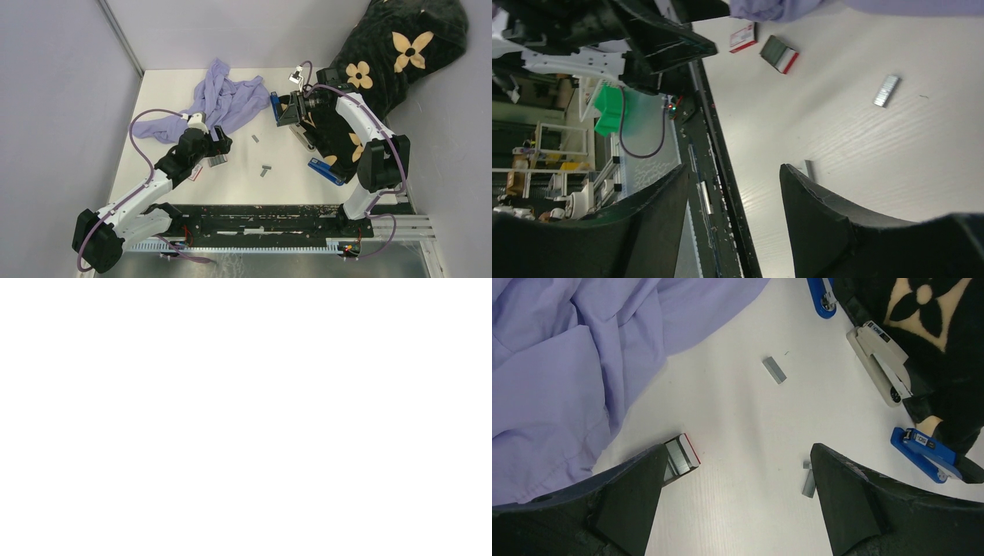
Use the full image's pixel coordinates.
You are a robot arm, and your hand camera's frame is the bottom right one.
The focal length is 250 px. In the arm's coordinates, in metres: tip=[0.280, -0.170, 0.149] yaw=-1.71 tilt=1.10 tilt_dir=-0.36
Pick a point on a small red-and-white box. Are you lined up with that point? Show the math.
Small red-and-white box: pixel (681, 454)
Going straight down, the gripper lands at: (692, 454)
Error right in the picture ≈ -0.011 m
Error up in the picture ≈ 0.000 m
Picture right, in the arm's axes = (cos(yaw), sin(yaw)) = (cos(-1.71), sin(-1.71)) = (-0.139, -0.990)
Picture up, in the arm's axes = (-sin(yaw), cos(yaw)) = (0.990, -0.139)
Move = error right × picture right + error up × picture up = -0.011 × (-0.139, -0.990) + 0.000 × (0.990, -0.139) = (0.002, 0.011) m
Goal = tip + move = (0.280, -0.170) + (0.002, 0.011) = (0.282, -0.159) m
Length of the move = √(0.002² + 0.011²) = 0.011 m
Lined up (within 0.02 m)? 0.011 < 0.02, so yes
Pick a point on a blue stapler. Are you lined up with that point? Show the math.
Blue stapler: pixel (822, 295)
Going straight down, the gripper lands at: (692, 454)
Error right in the picture ≈ 0.192 m
Error up in the picture ≈ 0.239 m
Picture right, in the arm's axes = (cos(yaw), sin(yaw)) = (cos(-1.71), sin(-1.71)) = (-0.139, -0.990)
Picture up, in the arm's axes = (-sin(yaw), cos(yaw)) = (0.990, -0.139)
Move = error right × picture right + error up × picture up = 0.192 × (-0.139, -0.990) + 0.239 × (0.990, -0.139) = (0.210, -0.223) m
Goal = tip + move = (0.280, -0.170) + (0.210, -0.223) = (0.490, -0.393) m
Length of the move = √(0.210² + (-0.223)²) = 0.306 m
Lined up (within 0.02 m)? 0.306 ≥ 0.02, so no
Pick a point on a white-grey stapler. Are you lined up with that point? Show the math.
White-grey stapler: pixel (880, 358)
Going straight down, the gripper lands at: (692, 454)
Error right in the picture ≈ 0.293 m
Error up in the picture ≈ 0.150 m
Picture right, in the arm's axes = (cos(yaw), sin(yaw)) = (cos(-1.71), sin(-1.71)) = (-0.139, -0.990)
Picture up, in the arm's axes = (-sin(yaw), cos(yaw)) = (0.990, -0.139)
Move = error right × picture right + error up × picture up = 0.293 × (-0.139, -0.990) + 0.150 × (0.990, -0.139) = (0.108, -0.311) m
Goal = tip + move = (0.280, -0.170) + (0.108, -0.311) = (0.388, -0.481) m
Length of the move = √(0.108² + (-0.311)²) = 0.329 m
Lined up (within 0.02 m)? 0.329 ≥ 0.02, so no
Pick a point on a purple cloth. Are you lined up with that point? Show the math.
Purple cloth: pixel (561, 365)
Going straight down, the gripper lands at: (692, 454)
Error right in the picture ≈ -0.106 m
Error up in the picture ≈ 0.057 m
Picture right, in the arm's axes = (cos(yaw), sin(yaw)) = (cos(-1.71), sin(-1.71)) = (-0.139, -0.990)
Picture up, in the arm's axes = (-sin(yaw), cos(yaw)) = (0.990, -0.139)
Move = error right × picture right + error up × picture up = -0.106 × (-0.139, -0.990) + 0.057 × (0.990, -0.139) = (0.071, 0.097) m
Goal = tip + move = (0.280, -0.170) + (0.071, 0.097) = (0.351, -0.073) m
Length of the move = √(0.071² + 0.097²) = 0.120 m
Lined up (within 0.02 m)? 0.120 ≥ 0.02, so no
